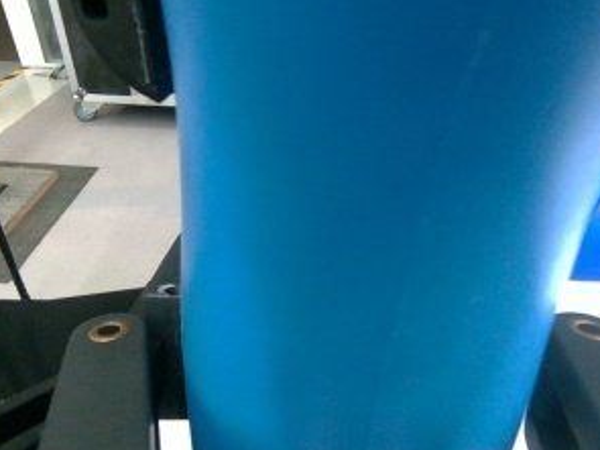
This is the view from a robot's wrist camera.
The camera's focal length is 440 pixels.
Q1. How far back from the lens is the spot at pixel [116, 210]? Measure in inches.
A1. 59 in

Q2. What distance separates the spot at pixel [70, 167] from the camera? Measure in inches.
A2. 67 in

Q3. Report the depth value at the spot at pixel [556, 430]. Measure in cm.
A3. 7 cm

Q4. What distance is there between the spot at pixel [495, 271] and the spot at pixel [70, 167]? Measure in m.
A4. 1.91 m

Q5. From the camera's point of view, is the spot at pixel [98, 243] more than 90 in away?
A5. no

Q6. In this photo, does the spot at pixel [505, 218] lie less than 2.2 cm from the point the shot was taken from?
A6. no

